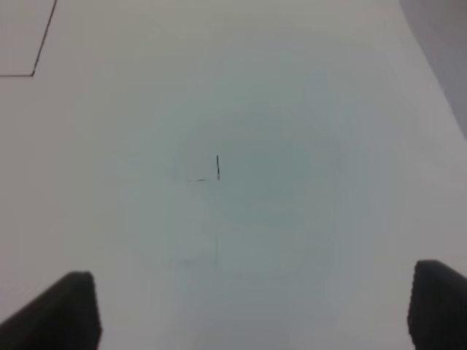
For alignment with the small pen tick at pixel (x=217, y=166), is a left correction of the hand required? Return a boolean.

true

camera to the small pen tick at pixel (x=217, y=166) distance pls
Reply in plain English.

Maybe 0.45m.

